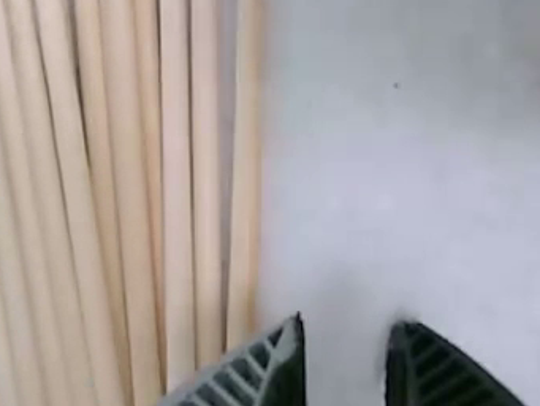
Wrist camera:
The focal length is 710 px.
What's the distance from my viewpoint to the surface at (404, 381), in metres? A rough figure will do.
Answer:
0.11 m.
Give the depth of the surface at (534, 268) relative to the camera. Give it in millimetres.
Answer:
131 mm.
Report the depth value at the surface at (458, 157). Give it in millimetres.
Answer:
138 mm.
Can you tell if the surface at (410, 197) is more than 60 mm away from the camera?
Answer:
Yes.
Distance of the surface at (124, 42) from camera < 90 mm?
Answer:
No.
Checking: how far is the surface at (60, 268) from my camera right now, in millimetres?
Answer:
162 mm.
